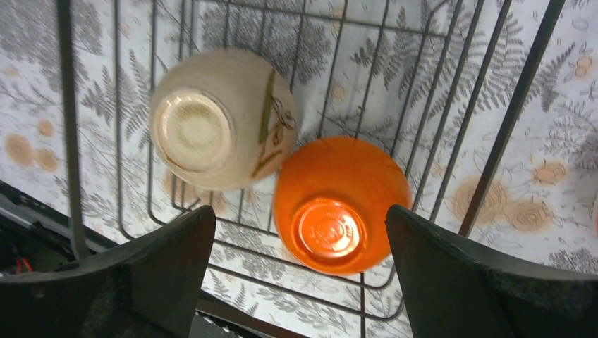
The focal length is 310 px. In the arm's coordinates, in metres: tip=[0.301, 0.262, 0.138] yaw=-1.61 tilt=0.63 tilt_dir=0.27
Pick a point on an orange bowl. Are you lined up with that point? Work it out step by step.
Orange bowl: at (341, 183)
Going straight down, the gripper lands at: (323, 170)
Offset right in the image ~ 0.013 m
Offset up in the image ~ -0.006 m
Image right, in the arm's axes = (cos(yaw), sin(yaw)) = (cos(-1.61), sin(-1.61)) = (-0.039, -0.999)
Image up, in the arm's axes = (-sin(yaw), cos(yaw)) = (0.999, -0.039)
Move = offset right * image right + offset up * image up = 0.013 * (-0.039, -0.999) + (-0.006) * (0.999, -0.039) = (-0.007, -0.013) m
New position = tip + move = (0.301, 0.262) + (-0.007, -0.013) = (0.294, 0.249) m
Length of the move = sqrt((-0.007)**2 + (-0.013)**2) = 0.015 m
Lined up (within 0.02 m)? 0.015 < 0.02, so yes
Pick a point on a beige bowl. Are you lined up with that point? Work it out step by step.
Beige bowl: at (223, 140)
Going straight down, the gripper lands at: (323, 170)
Offset right in the image ~ -0.063 m
Offset up in the image ~ 0.025 m
Image right, in the arm's axes = (cos(yaw), sin(yaw)) = (cos(-1.61), sin(-1.61)) = (-0.039, -0.999)
Image up, in the arm's axes = (-sin(yaw), cos(yaw)) = (0.999, -0.039)
Move = offset right * image right + offset up * image up = -0.063 * (-0.039, -0.999) + 0.025 * (0.999, -0.039) = (0.027, 0.062) m
New position = tip + move = (0.301, 0.262) + (0.027, 0.062) = (0.328, 0.324) m
Length of the move = sqrt(0.027**2 + 0.062**2) = 0.068 m
Lined up (within 0.02 m)? 0.068 >= 0.02, so no
